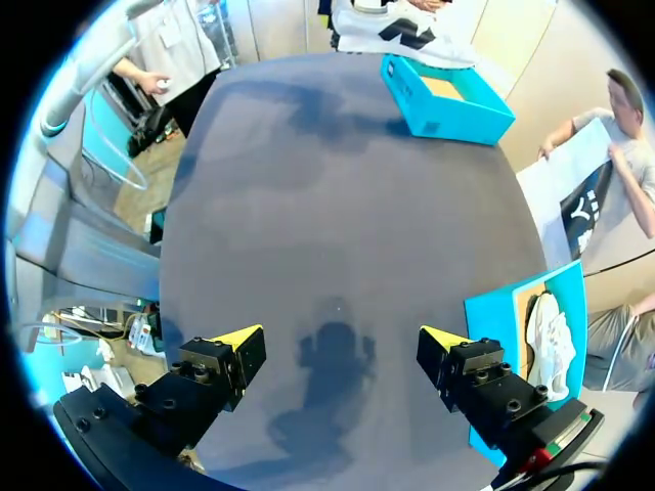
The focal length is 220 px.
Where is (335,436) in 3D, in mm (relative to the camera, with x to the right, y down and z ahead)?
(-13, 347, 294)

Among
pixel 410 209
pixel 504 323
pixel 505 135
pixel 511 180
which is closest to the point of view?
pixel 504 323

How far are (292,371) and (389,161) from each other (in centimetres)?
47.3

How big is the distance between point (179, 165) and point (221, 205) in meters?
0.24

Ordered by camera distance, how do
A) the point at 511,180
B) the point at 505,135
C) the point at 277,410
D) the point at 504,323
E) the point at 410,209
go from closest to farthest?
the point at 504,323 < the point at 277,410 < the point at 410,209 < the point at 511,180 < the point at 505,135

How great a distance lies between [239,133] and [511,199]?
29.72 inches

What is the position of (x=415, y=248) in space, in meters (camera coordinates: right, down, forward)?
(0.139, -0.007, 0.396)

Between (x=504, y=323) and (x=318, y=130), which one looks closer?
(x=504, y=323)

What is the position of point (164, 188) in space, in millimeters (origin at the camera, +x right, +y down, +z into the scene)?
(-1452, -514, 1259)

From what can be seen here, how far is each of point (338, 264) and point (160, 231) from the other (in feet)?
3.48

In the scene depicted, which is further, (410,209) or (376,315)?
(410,209)

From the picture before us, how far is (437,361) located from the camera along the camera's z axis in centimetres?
9.4

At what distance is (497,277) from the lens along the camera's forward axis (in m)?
0.39

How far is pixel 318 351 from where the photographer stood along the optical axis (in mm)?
341

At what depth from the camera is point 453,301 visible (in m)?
0.37

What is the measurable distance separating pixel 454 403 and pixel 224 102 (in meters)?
0.84

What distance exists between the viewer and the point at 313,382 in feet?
1.07

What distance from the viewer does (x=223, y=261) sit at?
1.234 ft

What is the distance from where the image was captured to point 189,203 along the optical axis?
408 millimetres

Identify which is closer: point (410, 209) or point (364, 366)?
point (364, 366)

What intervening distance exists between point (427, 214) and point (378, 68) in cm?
63.2

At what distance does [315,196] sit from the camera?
0.42 m

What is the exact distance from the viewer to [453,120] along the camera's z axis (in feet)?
1.33
